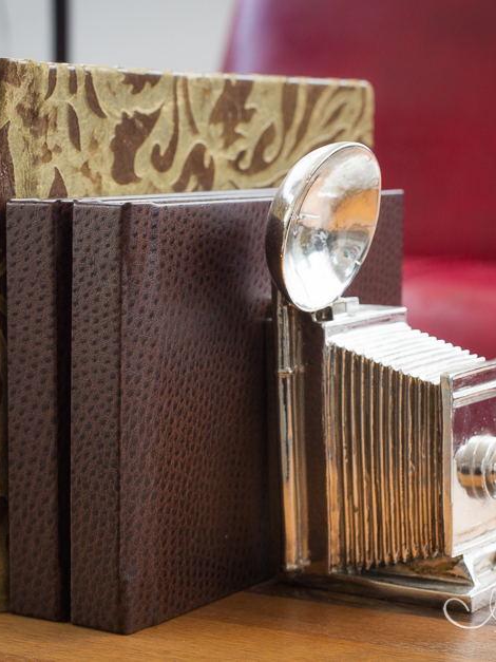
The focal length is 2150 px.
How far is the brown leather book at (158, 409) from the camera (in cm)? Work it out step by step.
Endpoints: (133, 197), (142, 630)
Physical span ~ 20.1 cm
Span in pixels = sqrt((142 - 133)**2 + (630 - 197)**2) = 433 px
Distance = focal length * physical span / span in pixels = 2150 * 20.1 / 433 = 99.8 cm
